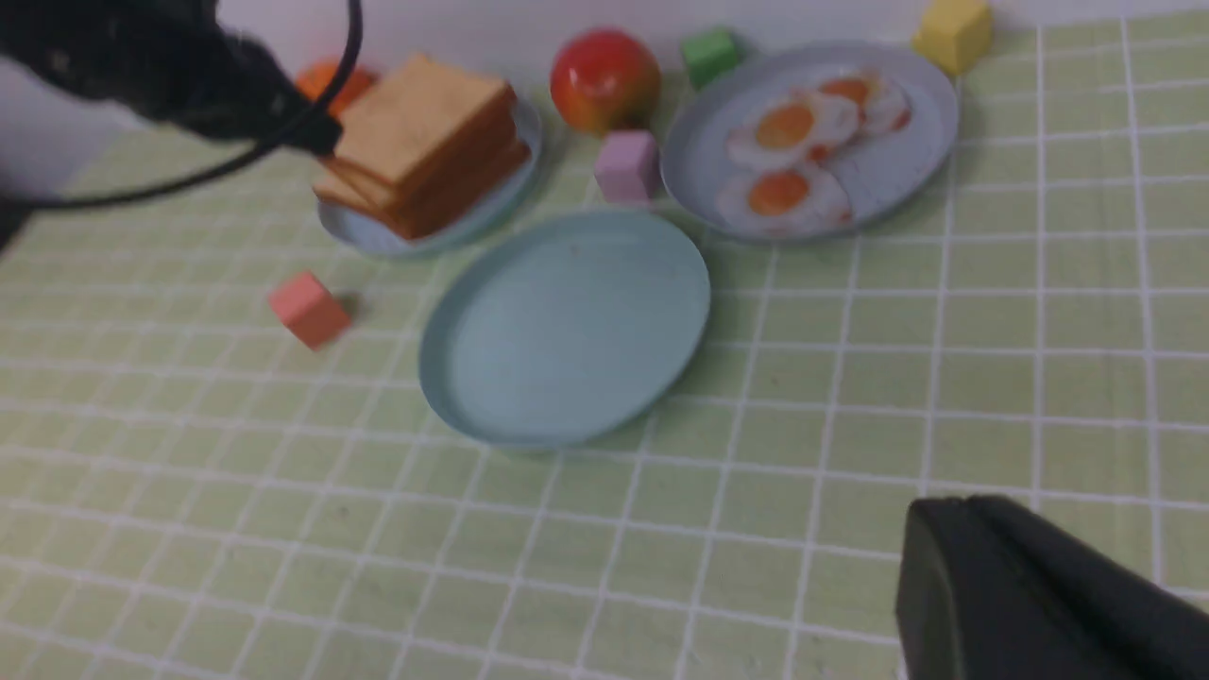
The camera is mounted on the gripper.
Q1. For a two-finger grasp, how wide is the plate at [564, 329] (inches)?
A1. That'd be about 7.4 in.

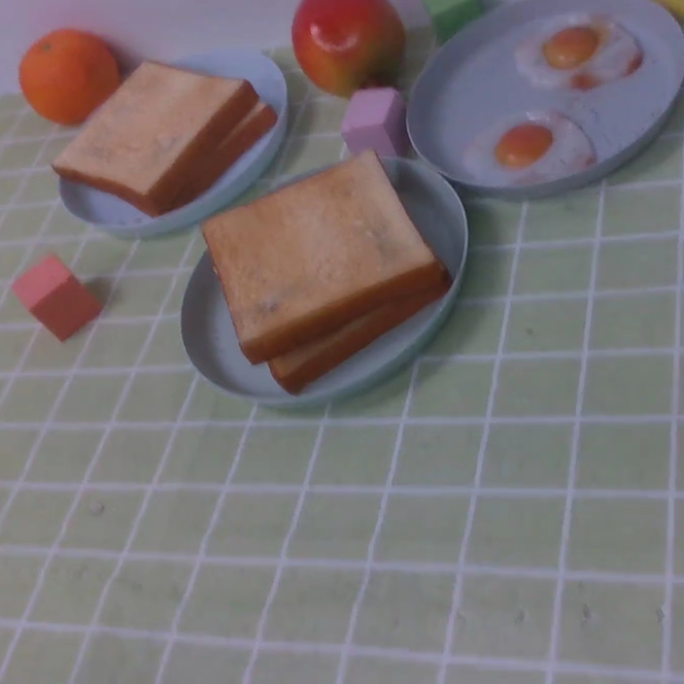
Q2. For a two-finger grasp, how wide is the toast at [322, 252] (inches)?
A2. That'd be about 4.5 in.

